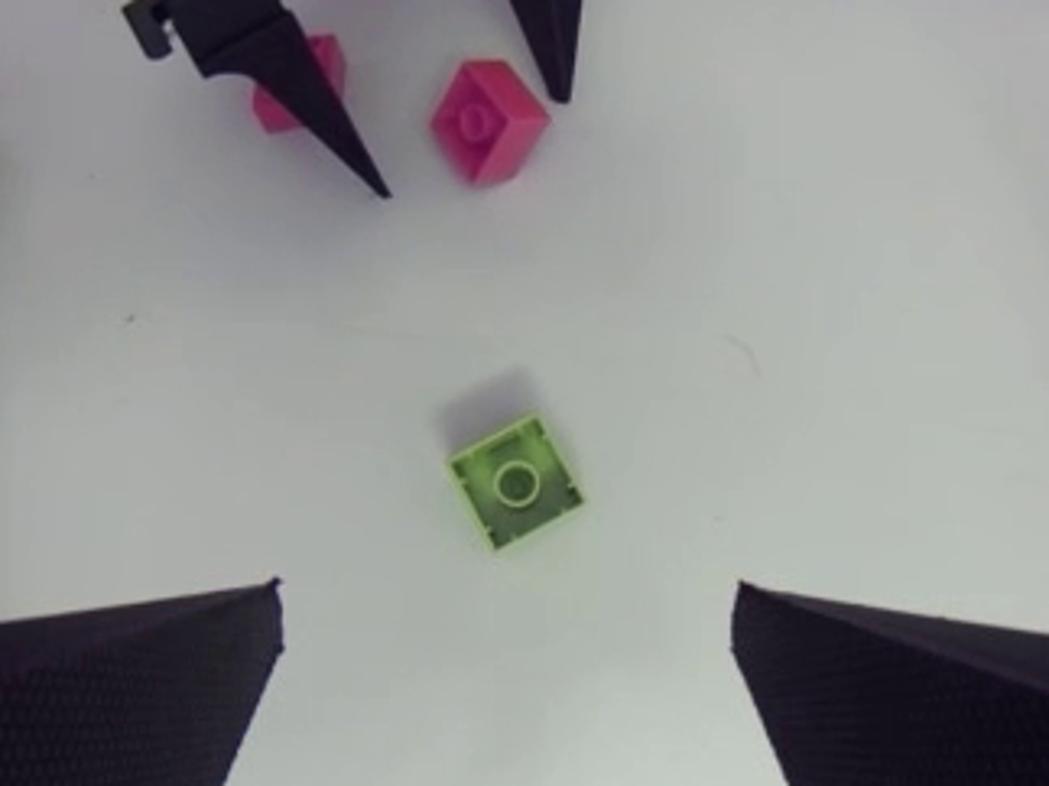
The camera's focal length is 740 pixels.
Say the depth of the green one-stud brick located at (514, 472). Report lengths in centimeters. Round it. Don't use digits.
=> Twenty-two centimetres.
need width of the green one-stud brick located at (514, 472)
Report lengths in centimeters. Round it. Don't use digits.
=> Three centimetres.
